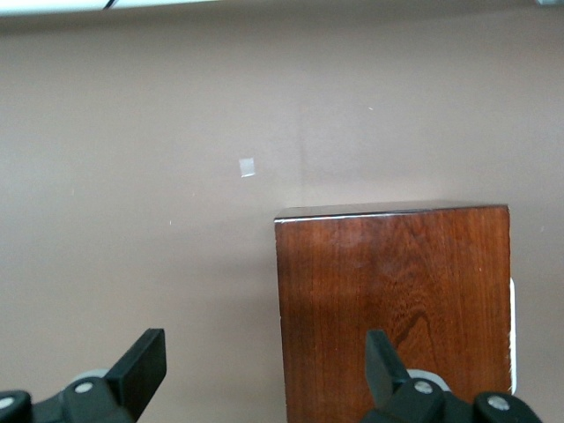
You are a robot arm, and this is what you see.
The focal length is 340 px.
Q1. When you look at this photo, can you tell me which of the two, point (194, 371) or point (466, 322), is positioned farther away from the camera that took it? Return JSON.
A1. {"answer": "point (194, 371)"}

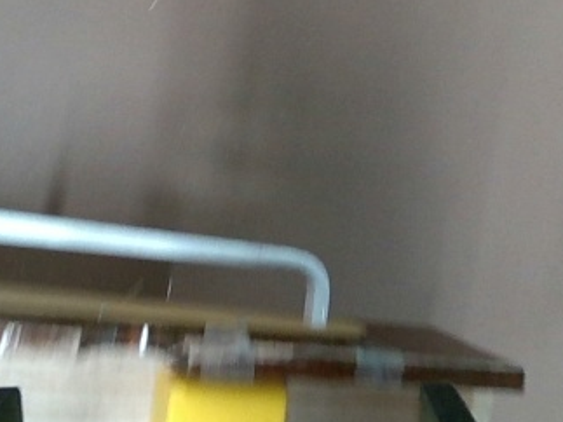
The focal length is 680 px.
Q2. When you look at this photo, can you tell me which of the two, point (485, 218) or point (40, 157), is positioned farther away from the camera that took it? Return JSON.
A2. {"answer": "point (485, 218)"}

